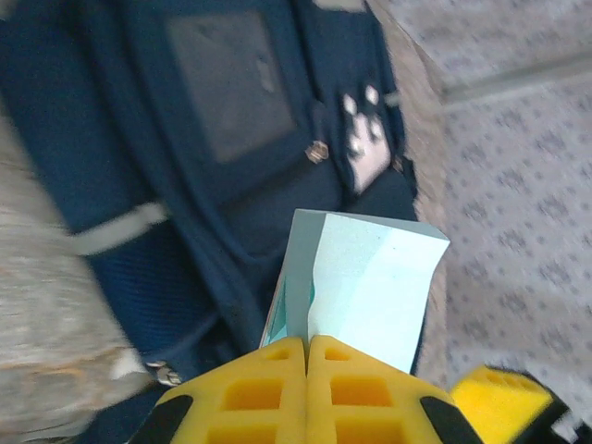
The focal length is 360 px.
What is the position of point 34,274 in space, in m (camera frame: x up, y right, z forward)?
(-0.028, -0.142, 0.192)

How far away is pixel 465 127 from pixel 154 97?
70.9 centimetres

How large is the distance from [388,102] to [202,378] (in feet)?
1.280

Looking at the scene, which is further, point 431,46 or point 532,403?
point 431,46

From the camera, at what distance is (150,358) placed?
198mm

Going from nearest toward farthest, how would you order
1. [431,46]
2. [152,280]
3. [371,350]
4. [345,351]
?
[345,351]
[371,350]
[152,280]
[431,46]

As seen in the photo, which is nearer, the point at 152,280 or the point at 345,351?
the point at 345,351

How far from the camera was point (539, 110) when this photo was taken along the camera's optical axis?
65.6cm

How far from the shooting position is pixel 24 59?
15.1 centimetres

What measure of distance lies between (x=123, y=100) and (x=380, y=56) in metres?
0.305

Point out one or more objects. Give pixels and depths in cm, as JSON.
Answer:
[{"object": "book", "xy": [364, 287], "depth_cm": 10.7}]

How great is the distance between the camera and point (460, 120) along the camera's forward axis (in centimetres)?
74.8

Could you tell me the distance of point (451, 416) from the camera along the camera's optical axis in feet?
0.186

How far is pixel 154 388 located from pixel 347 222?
0.211 meters

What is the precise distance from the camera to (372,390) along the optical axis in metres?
0.070

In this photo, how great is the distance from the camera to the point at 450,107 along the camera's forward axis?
756 mm

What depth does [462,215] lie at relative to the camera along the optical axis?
73.5 centimetres

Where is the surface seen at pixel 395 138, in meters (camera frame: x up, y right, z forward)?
(0.097, 0.109, 0.415)
